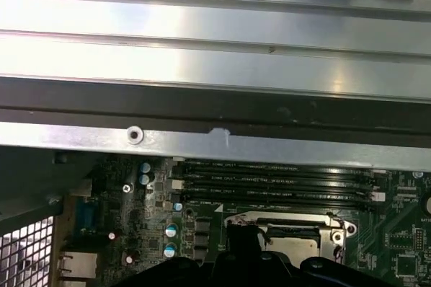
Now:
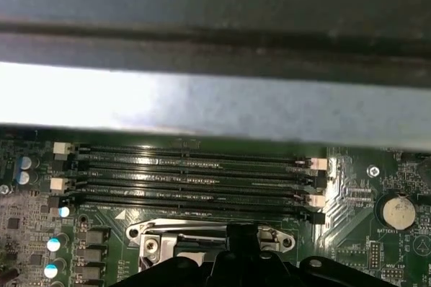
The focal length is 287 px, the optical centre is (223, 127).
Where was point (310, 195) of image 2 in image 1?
[372, 192]
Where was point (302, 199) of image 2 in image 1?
[365, 195]
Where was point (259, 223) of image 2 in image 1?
[330, 214]
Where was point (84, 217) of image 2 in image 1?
[190, 210]
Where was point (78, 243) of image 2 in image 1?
[186, 231]
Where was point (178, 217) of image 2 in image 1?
[265, 210]
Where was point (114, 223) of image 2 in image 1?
[214, 215]
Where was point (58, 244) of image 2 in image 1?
[174, 231]
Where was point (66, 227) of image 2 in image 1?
[176, 218]
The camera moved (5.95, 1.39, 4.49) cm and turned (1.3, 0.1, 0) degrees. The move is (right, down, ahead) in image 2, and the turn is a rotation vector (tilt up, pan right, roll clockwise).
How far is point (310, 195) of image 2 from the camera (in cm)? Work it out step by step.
Same point in image 1: (372, 192)
Lens distortion: small
Corrected for the turn = (372, 192) rotated by (-1.3, -0.1, 0) degrees = (372, 199)
Disparity in x = 372 − 310 = 62 px
Pixels from centre = 372 − 223 = 149 px
Depth = (focal length × move right − pixels from centre × move ahead) / disparity = (287 × 5.95 − 149 × 4.49) / 62 = (1707.65 − 669.01) / 62 = 1038.64 / 62 = 16.8 cm
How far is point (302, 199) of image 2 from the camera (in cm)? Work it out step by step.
Same point in image 1: (365, 195)
Lens distortion: small
Corrected for the turn = (365, 195) rotated by (-1.3, -0.1, 0) degrees = (365, 202)
Disparity in x = 365 − 302 = 63 px
Pixels from centre = 365 − 223 = 142 px
Depth = (focal length × move right − pixels from centre × move ahead) / disparity = (287 × 5.95 − 142 × 4.49) / 63 = (1707.65 − 637.58) / 63 = 1070.07 / 63 = 17.0 cm
